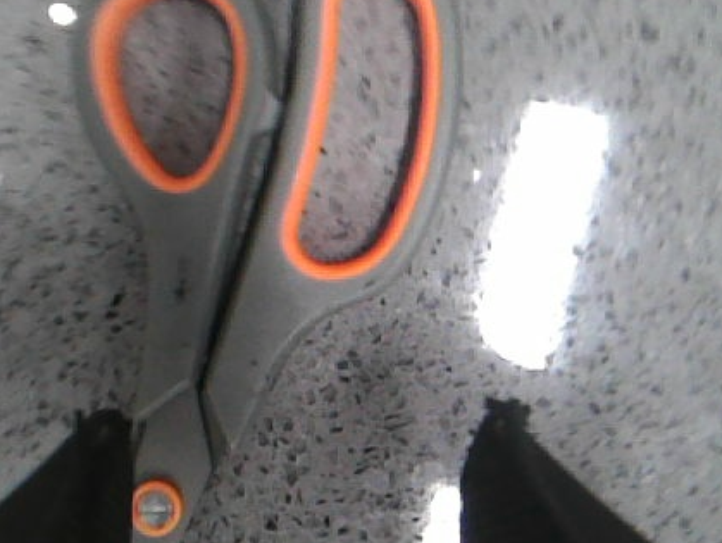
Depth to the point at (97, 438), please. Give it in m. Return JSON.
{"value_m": 0.101}

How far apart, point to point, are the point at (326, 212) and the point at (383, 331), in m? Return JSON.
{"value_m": 0.028}

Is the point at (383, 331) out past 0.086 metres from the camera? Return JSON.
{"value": true}

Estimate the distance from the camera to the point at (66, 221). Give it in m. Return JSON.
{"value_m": 0.177}

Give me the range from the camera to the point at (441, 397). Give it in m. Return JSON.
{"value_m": 0.180}

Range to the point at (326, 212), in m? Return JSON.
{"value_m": 0.177}

